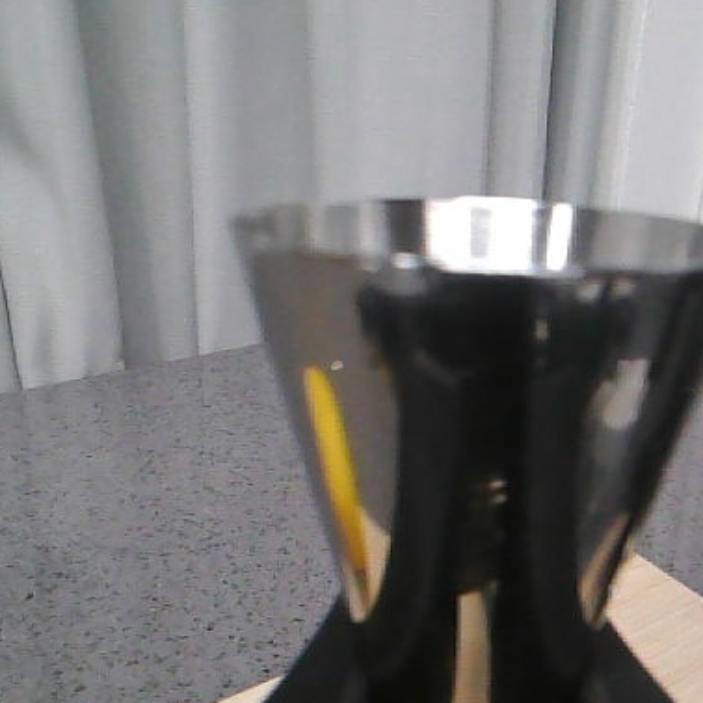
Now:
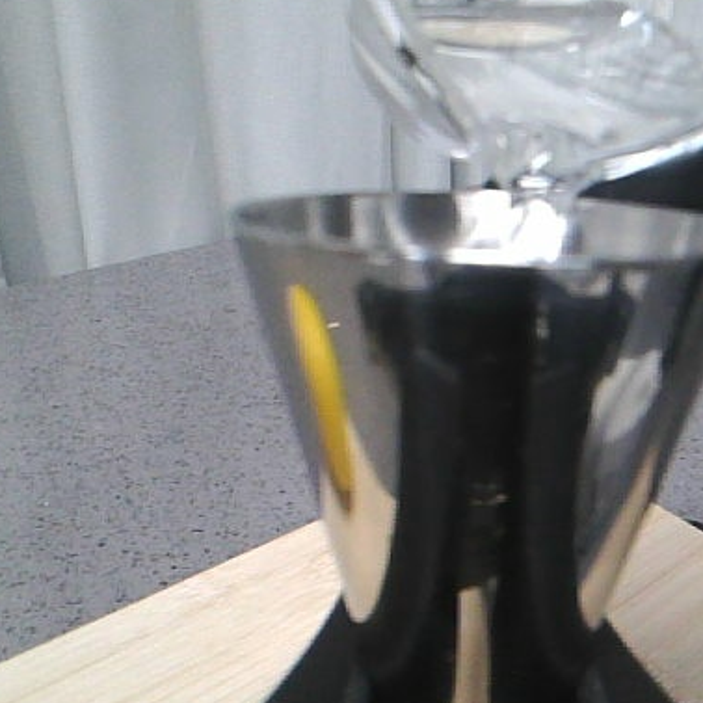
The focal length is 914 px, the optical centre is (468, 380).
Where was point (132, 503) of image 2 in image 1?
[238, 588]
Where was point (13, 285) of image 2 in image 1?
[131, 368]
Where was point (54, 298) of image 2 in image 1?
[168, 382]
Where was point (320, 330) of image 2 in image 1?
moved
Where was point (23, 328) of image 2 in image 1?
[140, 410]
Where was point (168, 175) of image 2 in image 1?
hidden
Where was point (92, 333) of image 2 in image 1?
[202, 418]
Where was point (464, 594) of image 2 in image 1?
moved
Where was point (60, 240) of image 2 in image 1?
[176, 327]
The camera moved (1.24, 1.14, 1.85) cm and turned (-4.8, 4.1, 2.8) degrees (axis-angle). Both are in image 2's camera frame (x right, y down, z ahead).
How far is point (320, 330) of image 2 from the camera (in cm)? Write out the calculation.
In image 1: it moved, so can't triangulate
Depth by eye: about 6.8 cm
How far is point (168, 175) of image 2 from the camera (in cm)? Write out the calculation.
In image 1: hidden, so can't triangulate
Depth by eye: about 59.8 cm
